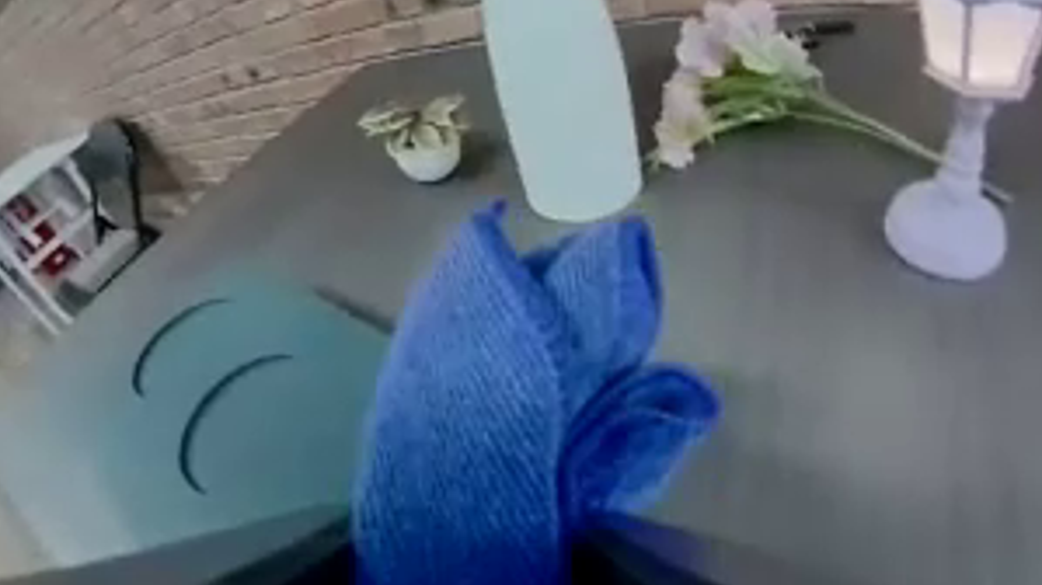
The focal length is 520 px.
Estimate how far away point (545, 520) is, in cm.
8.2
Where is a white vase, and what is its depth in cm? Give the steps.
Position in the image: (545, 74)
Endpoints: (490, 62), (615, 27)
Span in pixels = √((615 − 490)² + (62 − 27)²) = 130 px
True span ≈ 8.4 cm
Depth = focal length × true span / span in pixels = 520 × 8.4 / 130 = 33.6 cm
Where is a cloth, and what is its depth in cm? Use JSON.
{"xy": [486, 506], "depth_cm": 8.3}
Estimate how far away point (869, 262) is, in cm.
26.8
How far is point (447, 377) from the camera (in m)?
0.09
